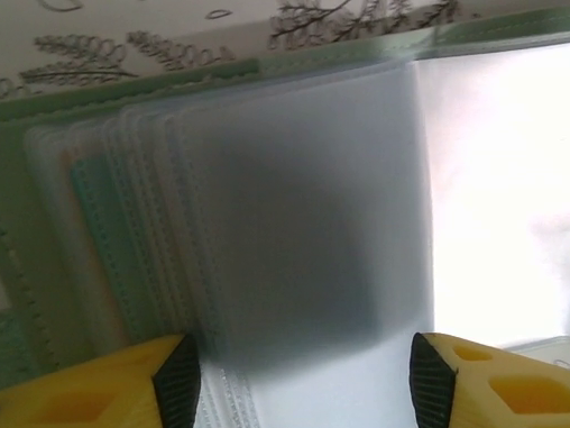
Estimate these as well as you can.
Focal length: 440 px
point (x=185, y=394) z distance from camera (centimeters) = 8.7
point (x=251, y=20) distance from viewpoint (centimeters) = 9.1
point (x=37, y=248) distance to camera (centimeters) = 8.7
distant one of point (x=539, y=165), point (x=128, y=269) = point (x=539, y=165)
point (x=248, y=152) depth (centimeters) = 8.8
depth at point (x=437, y=274) (centimeters) = 11.9
measured distance point (x=251, y=20) to point (x=128, y=269) (centimeters) = 5.8
